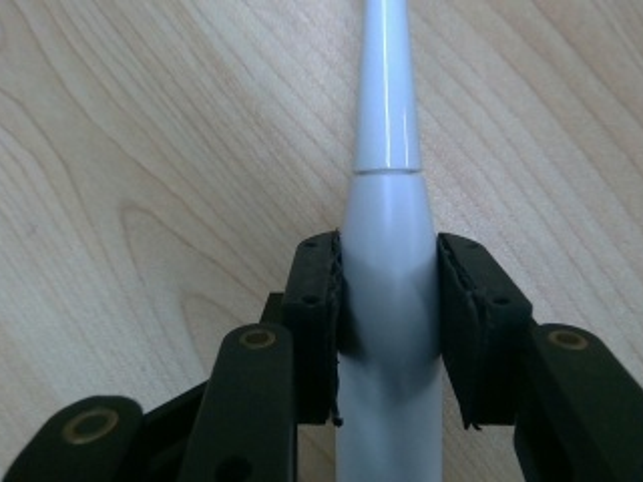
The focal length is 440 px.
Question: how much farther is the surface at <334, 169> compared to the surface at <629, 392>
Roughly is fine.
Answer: 60 millimeters

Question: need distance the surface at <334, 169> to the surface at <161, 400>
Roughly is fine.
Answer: 79 millimeters

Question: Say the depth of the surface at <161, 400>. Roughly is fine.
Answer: 123 millimeters

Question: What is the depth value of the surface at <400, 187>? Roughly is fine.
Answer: 86 millimeters

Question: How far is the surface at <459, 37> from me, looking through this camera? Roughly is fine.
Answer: 112 millimeters

